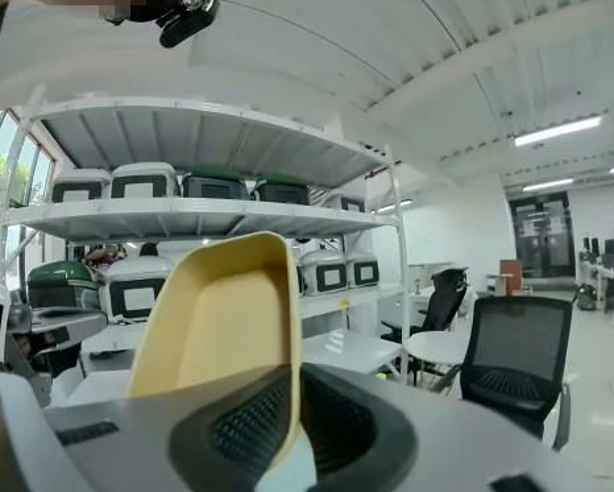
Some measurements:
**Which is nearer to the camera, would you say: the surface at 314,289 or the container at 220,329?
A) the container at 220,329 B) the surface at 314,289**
A

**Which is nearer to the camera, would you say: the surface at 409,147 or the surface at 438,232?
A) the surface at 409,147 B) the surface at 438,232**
A

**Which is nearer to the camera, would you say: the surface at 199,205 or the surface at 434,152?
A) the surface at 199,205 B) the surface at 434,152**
A

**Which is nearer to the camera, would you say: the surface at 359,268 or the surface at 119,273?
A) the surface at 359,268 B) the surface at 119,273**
B

